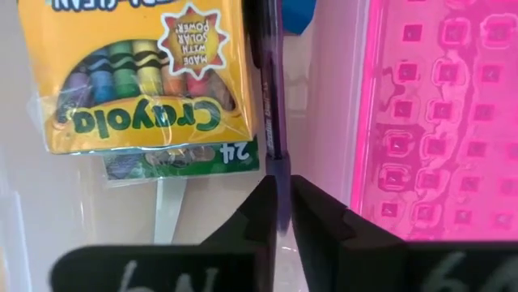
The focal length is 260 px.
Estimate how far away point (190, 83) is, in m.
0.084
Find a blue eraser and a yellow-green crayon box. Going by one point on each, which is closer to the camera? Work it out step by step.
Blue eraser: at (297, 19), depth ≈ 11.1 cm
Yellow-green crayon box: at (139, 60), depth ≈ 8.2 cm
Comparison: 8.2 < 11.1
Closer to the camera: yellow-green crayon box
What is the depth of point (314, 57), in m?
0.118
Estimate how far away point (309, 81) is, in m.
0.120
